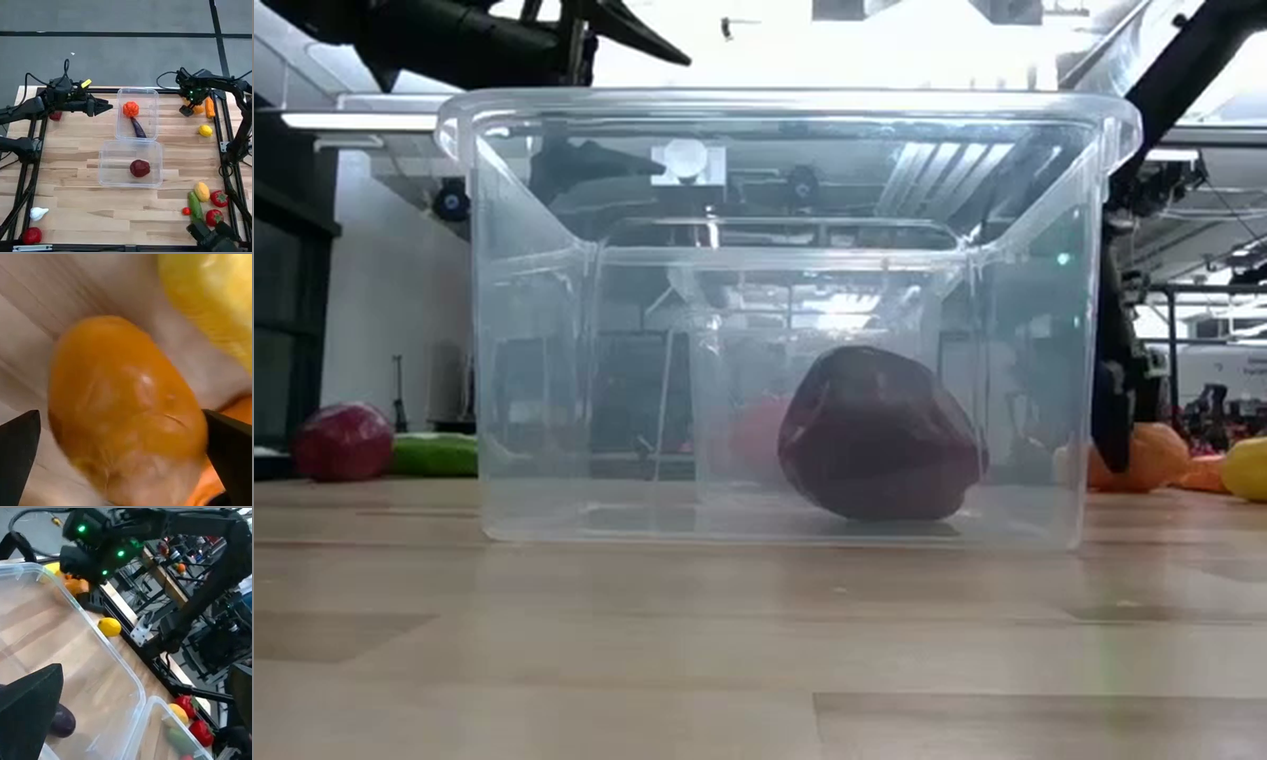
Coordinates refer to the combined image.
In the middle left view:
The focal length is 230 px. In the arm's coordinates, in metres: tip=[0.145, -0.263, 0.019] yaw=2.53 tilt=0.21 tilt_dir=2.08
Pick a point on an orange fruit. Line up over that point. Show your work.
Orange fruit: at (126, 411)
Spot straight below the gripper: (124, 419)
Offset right in the picture: about -0.007 m
Offset up in the picture: about 0.020 m
Picture right, in the arm's axes = (cos(yaw), sin(yaw)) = (cos(2.53), sin(2.53)) = (-0.819, 0.574)
Picture up, in the arm's axes = (-sin(yaw), cos(yaw)) = (-0.574, -0.819)
Move = offset right * picture right + offset up * picture up = -0.007 * (-0.819, 0.574) + 0.020 * (-0.574, -0.819) = (-0.006, -0.020) m
Goal = tip + move = (0.145, -0.263) + (-0.006, -0.020) = (0.139, -0.283) m
Length of the move = sqrt((-0.006)^2 + (-0.020)^2) = 0.021 m
Lined up before moving (within 0.02 m)? 0.021 >= 0.02, so no
